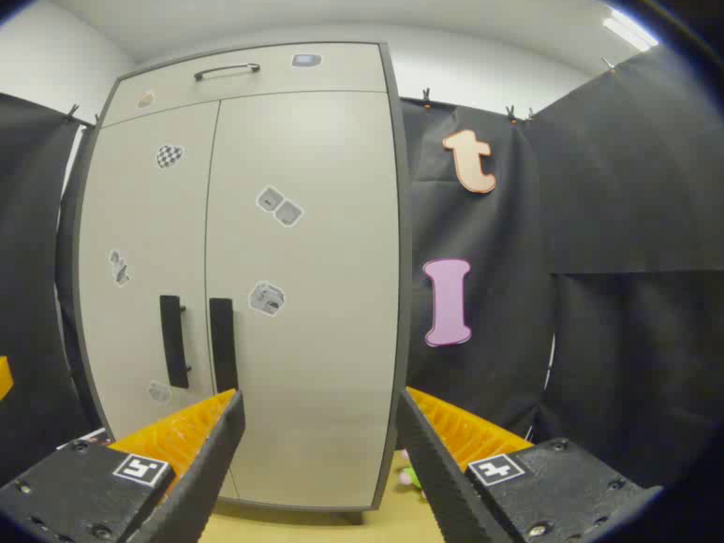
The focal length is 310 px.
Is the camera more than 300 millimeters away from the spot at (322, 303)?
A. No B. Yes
B. Yes
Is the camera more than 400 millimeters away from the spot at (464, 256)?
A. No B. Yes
B. Yes
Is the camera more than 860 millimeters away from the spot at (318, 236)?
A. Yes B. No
B. No
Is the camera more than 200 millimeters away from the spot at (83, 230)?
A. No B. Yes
B. Yes
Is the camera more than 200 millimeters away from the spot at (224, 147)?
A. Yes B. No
A. Yes
